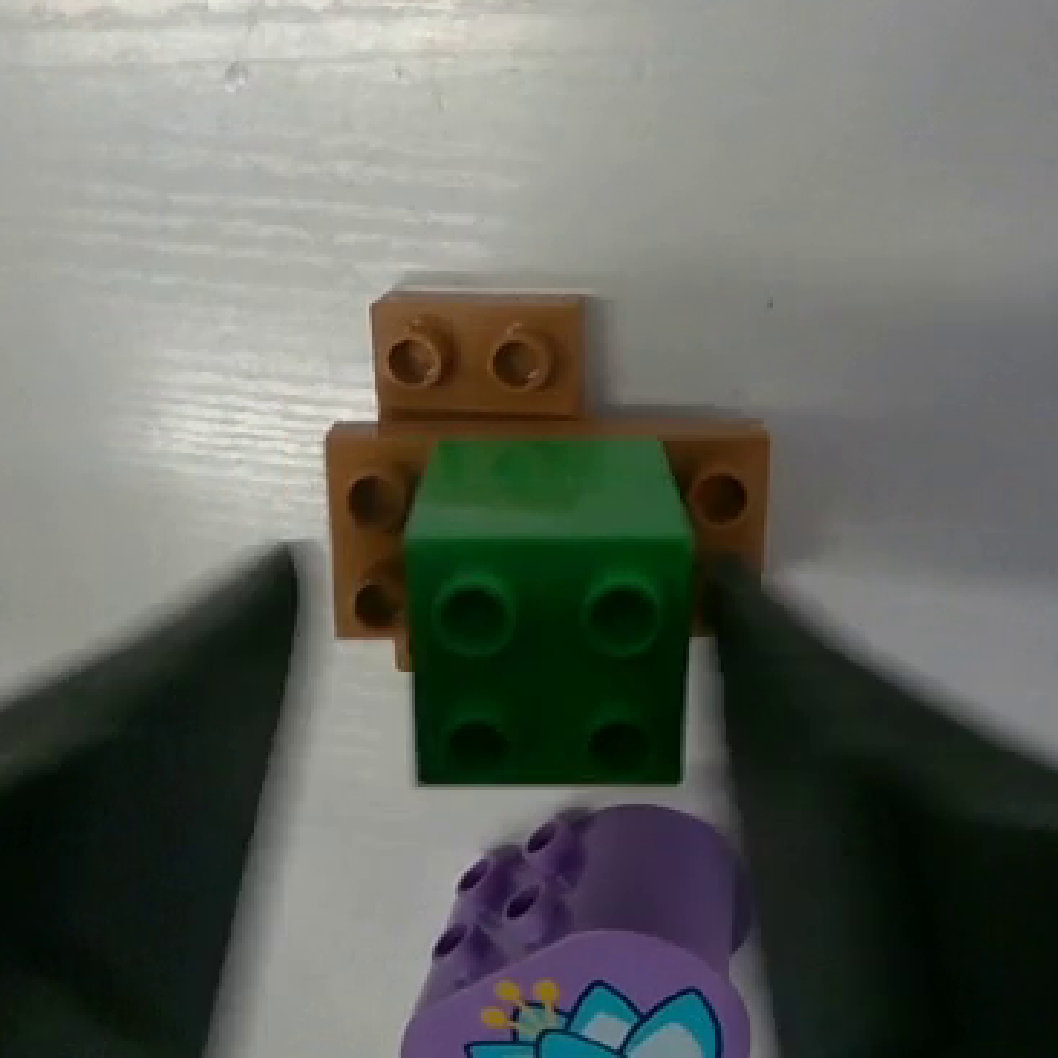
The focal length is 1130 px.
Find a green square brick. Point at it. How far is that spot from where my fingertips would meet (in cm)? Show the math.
Where the fingertips would meet: at (500, 576), depth ≈ 14.9 cm
Green square brick: at (549, 549), depth ≈ 12.7 cm
Ahead = object depth - fingertip depth = 12.7 - 14.9 = -2.2 cm
Right of the fingertips ≈ 0.6 cm
Down from the fingertips ≈ -0.6 cm
Total distance = √(ahead² + right² + down²) = √((-2.2)² + 0.6² + (-0.6)²) = 2.4 cm
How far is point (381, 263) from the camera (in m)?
0.178
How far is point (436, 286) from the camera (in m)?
0.178
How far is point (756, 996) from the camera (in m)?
0.194
